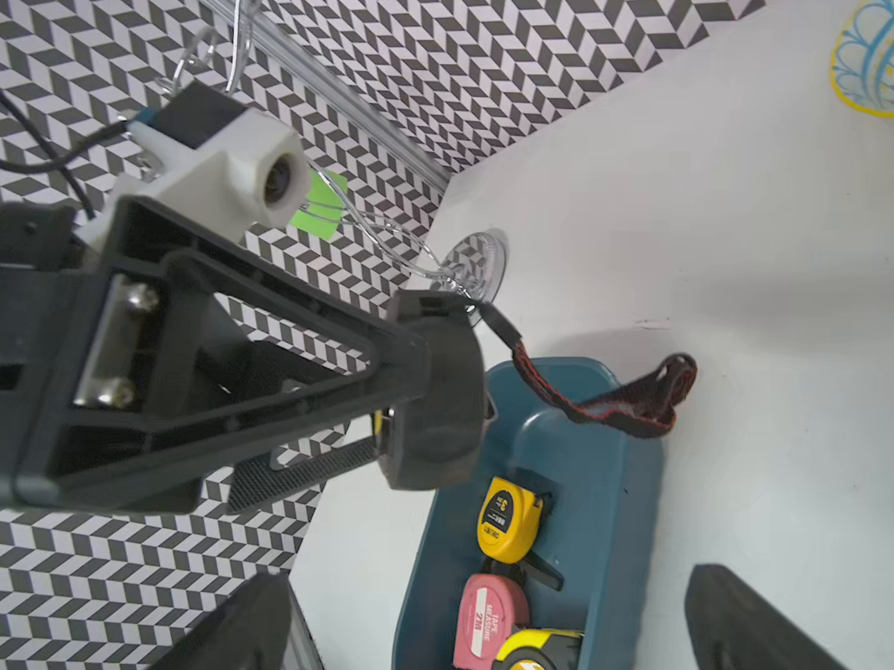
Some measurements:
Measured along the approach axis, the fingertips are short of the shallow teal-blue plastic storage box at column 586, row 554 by 12.7 centimetres.
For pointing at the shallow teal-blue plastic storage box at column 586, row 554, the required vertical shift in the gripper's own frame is down.
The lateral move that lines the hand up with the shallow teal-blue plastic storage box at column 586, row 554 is 8.4 centimetres right.
